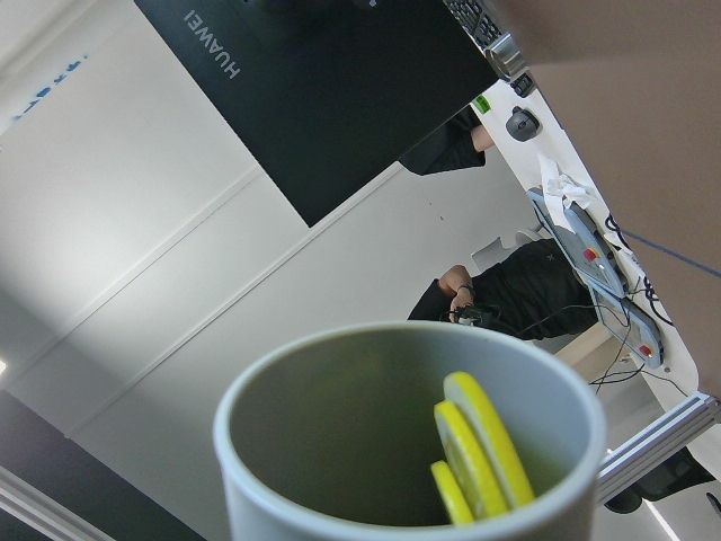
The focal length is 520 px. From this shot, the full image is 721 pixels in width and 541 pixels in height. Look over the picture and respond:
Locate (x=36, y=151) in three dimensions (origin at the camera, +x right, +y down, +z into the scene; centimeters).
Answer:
(-156.1, -56.2, 249.3)

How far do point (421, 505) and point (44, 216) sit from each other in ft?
9.578

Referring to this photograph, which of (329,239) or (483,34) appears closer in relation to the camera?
(483,34)

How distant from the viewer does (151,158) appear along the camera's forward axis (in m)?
2.548

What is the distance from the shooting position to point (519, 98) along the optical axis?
104.3cm

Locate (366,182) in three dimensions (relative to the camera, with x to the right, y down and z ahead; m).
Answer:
(0.006, -0.114, 0.682)

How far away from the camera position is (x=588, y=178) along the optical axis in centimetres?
102.1

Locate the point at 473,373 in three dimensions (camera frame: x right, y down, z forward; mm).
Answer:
(32, 30, 148)

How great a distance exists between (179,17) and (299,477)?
0.708 metres

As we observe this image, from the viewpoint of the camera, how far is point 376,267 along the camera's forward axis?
2813 mm

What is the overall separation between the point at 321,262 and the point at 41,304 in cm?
147.7

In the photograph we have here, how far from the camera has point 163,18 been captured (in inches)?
27.21

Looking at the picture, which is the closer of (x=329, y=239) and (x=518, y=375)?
(x=518, y=375)

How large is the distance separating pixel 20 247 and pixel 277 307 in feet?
4.323

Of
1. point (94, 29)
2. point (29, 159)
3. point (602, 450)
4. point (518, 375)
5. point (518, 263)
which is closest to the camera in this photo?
point (602, 450)

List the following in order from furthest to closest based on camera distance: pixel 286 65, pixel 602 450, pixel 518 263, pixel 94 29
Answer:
1. pixel 94 29
2. pixel 518 263
3. pixel 286 65
4. pixel 602 450

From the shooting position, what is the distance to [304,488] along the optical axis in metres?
0.142

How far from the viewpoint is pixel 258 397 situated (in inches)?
5.02

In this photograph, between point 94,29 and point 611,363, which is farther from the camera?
point 94,29

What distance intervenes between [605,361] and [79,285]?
8.143 feet

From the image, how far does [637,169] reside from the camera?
23.64 inches

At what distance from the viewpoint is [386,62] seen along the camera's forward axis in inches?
26.63

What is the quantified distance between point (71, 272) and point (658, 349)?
2.632 m
